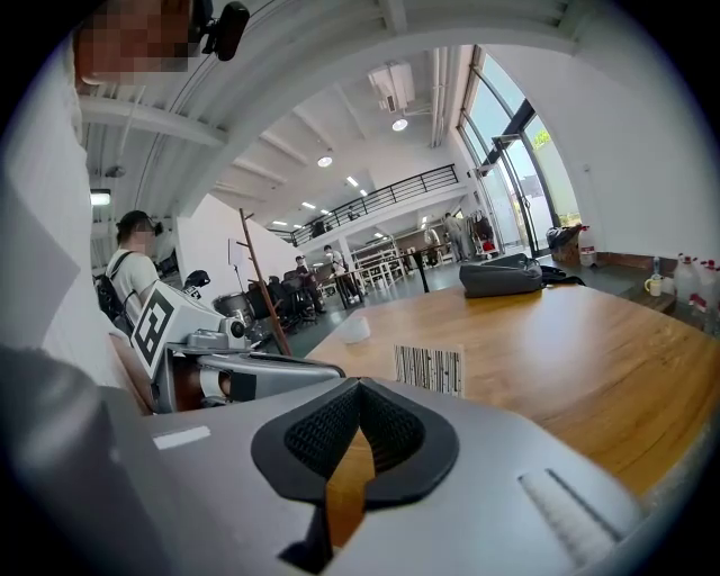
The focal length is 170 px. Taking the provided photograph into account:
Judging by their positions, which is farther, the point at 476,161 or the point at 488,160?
the point at 476,161

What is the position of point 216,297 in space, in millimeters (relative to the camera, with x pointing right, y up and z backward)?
(-2347, -93, -2276)

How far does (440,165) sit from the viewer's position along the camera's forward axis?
501.2cm

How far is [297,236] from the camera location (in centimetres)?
613.4

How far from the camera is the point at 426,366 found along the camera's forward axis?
0.550 ft

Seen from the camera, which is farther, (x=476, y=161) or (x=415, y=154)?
(x=415, y=154)

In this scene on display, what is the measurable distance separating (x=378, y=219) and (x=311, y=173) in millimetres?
2969

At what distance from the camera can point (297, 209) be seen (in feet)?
18.989

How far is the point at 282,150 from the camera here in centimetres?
406.5

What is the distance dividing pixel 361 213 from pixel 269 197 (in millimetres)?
3579

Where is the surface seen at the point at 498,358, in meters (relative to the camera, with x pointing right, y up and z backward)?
(0.264, -0.127, -0.260)

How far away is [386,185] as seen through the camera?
17.760 ft

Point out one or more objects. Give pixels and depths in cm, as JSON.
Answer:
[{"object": "card", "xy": [428, 368], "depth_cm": 16.7}, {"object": "dark bag", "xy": [503, 276], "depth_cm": 50.1}]

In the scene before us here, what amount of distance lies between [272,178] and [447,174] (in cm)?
615.5

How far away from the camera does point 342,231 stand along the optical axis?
5886 mm

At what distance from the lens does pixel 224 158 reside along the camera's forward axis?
123.2cm

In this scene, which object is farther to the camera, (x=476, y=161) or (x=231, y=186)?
(x=231, y=186)

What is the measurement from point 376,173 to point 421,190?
66.77 inches
